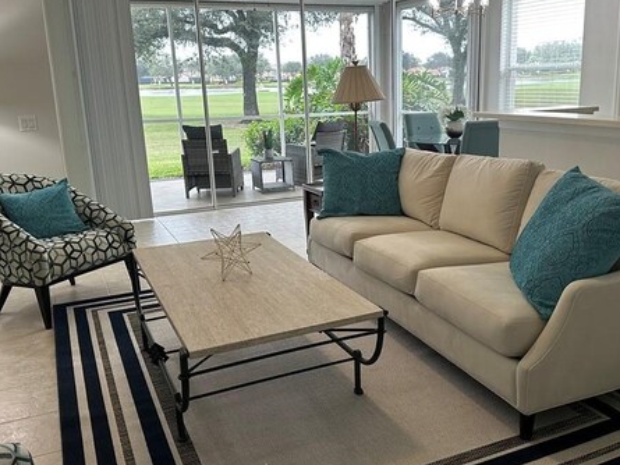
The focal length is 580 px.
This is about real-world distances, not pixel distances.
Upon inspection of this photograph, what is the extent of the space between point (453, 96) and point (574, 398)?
611cm

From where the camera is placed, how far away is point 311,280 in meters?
2.64

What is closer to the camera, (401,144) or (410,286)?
(410,286)

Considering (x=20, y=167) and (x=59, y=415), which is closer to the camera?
(x=59, y=415)

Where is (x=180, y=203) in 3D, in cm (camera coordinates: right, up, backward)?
(-145, 32, -662)

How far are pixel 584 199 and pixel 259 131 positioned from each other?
5.12m

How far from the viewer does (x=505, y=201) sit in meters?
2.93

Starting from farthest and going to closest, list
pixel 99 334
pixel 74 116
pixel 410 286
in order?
pixel 74 116 > pixel 99 334 > pixel 410 286

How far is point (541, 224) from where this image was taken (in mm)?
2313

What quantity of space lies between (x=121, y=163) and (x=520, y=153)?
3.92 m

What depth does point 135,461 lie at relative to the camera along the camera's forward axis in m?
2.17

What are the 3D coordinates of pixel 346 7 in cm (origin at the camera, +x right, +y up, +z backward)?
(45, 278, -711)

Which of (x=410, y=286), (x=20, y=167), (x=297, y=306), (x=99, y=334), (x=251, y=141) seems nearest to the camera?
(x=297, y=306)

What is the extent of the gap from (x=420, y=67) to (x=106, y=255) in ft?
17.4

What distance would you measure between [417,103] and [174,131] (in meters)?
3.22

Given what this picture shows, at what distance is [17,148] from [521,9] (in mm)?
5705

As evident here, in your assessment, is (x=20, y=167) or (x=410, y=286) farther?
(x=20, y=167)

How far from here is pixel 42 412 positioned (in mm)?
2544

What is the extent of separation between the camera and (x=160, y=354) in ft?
8.23

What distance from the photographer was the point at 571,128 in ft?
12.1

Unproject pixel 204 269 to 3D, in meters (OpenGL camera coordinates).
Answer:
(-0.51, -0.18, -2.88)

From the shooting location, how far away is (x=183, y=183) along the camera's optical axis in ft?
22.0

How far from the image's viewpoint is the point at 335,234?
3.57 metres
